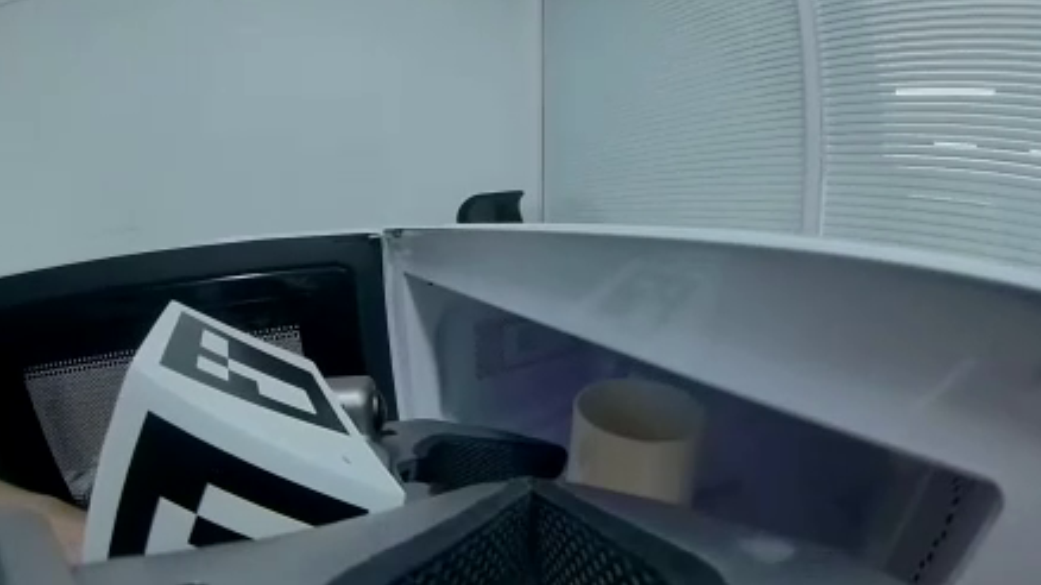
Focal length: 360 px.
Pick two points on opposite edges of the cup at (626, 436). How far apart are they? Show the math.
True span ≈ 7.3 cm
Endpoints: (572, 427), (696, 448)
Apparent span = √((696 − 572)² + (448 − 427)²) = 126 px
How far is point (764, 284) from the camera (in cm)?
6.1
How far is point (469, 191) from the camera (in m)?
1.648
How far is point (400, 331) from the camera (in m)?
0.264
